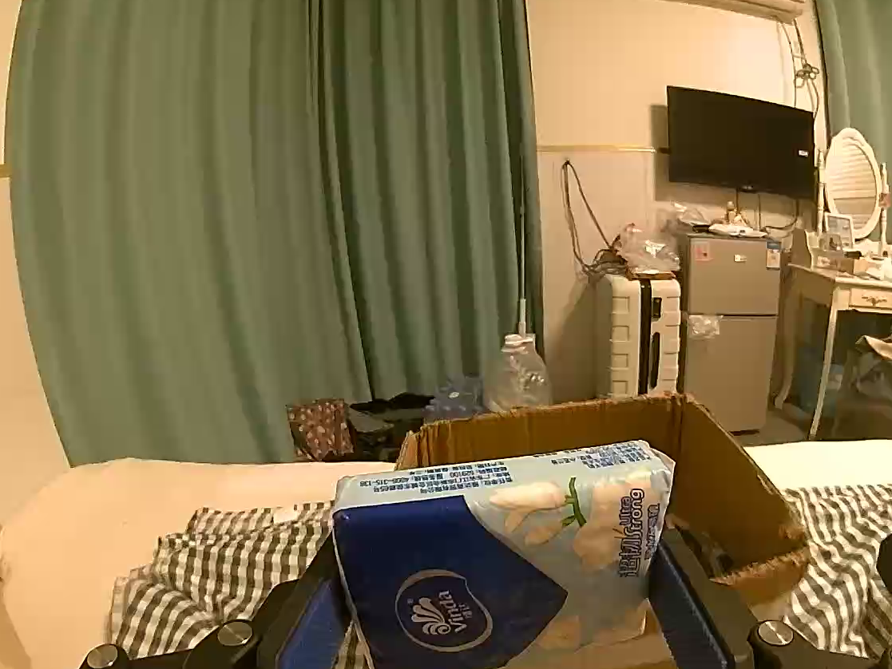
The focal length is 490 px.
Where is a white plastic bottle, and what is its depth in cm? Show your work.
Location: (516, 378)
Edge pixels: (486, 375), (544, 367)
Apparent size = √((544 − 486)² + (375 − 367)²) = 59 px
True size ≈ 21.0 cm
Distance from the camera = focal length × true size ÷ apparent size = 490 × 21.0 ÷ 59 = 174.4 cm
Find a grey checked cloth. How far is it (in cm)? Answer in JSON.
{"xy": [210, 573], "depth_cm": 43.2}
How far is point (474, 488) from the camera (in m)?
0.099
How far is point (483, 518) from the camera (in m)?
0.097
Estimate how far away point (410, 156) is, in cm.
190.6
